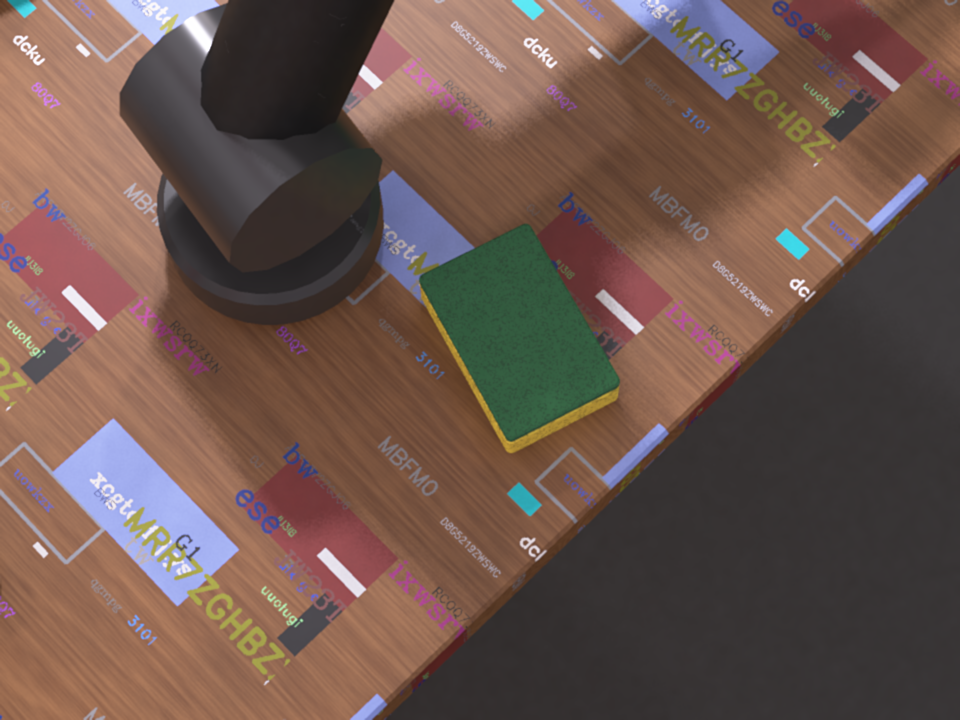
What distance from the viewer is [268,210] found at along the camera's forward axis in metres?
0.86

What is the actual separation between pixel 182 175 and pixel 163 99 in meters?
0.03

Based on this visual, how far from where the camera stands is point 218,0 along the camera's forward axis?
1030 mm

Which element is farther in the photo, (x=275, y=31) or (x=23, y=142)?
(x=23, y=142)

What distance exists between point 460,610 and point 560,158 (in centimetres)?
22.8

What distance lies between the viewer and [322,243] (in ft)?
3.11

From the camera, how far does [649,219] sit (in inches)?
38.89

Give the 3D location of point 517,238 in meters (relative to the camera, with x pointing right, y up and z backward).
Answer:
(0.018, 0.057, -0.958)

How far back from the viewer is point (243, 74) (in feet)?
2.72

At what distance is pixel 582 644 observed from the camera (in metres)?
1.60

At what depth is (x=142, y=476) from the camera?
950 millimetres

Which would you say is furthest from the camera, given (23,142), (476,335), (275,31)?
(23,142)

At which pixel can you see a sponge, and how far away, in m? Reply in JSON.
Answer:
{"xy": [519, 338], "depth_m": 0.942}

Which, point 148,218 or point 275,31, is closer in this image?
point 275,31

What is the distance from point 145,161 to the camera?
1002mm

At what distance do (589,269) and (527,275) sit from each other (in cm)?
4.1

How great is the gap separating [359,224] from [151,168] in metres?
0.12

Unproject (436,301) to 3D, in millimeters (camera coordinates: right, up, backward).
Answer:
(-20, 27, -949)
